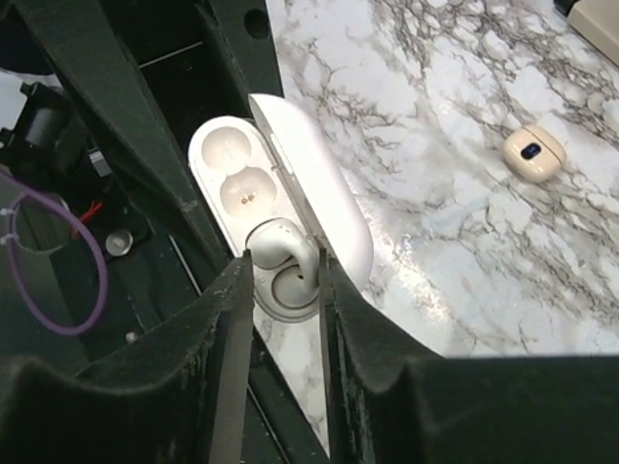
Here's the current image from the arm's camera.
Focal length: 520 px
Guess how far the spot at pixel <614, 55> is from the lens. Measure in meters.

0.500 m

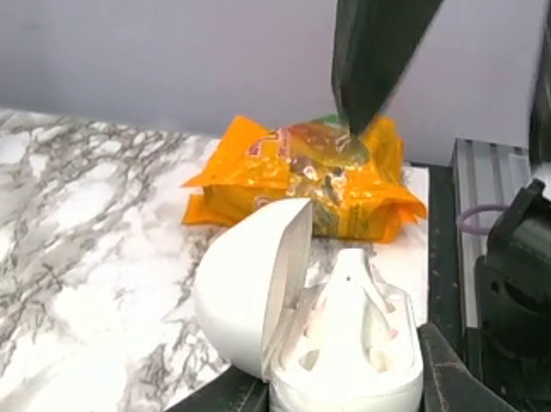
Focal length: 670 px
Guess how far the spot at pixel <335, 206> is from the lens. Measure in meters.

0.600 m

